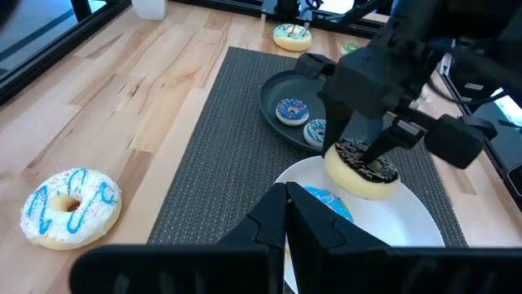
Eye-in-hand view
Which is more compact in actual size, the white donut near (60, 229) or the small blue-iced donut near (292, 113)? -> the small blue-iced donut
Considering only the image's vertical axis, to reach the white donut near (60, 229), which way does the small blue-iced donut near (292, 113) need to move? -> down
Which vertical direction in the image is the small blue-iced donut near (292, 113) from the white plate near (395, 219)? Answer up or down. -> up
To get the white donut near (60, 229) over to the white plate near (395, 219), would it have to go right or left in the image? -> right
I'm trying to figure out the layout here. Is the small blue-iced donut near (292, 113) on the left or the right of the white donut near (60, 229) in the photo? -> right
